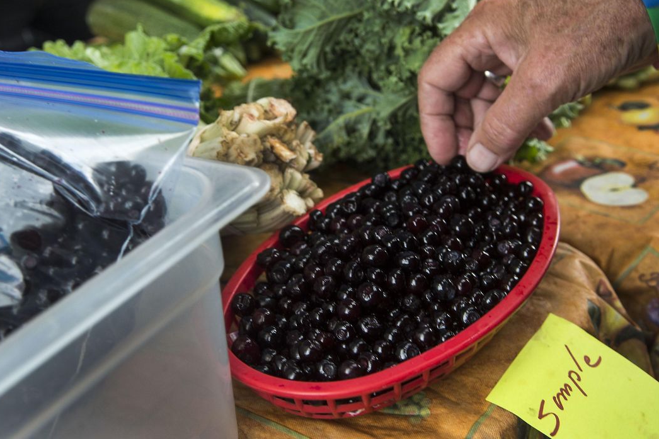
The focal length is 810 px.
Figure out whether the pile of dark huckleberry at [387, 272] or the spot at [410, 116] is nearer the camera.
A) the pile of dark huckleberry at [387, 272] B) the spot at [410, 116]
A
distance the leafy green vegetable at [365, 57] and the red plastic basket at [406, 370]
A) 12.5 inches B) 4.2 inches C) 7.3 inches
A
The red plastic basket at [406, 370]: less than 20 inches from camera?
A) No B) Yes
B
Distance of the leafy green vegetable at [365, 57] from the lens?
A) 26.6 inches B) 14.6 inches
A
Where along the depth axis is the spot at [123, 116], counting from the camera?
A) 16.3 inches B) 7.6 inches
A
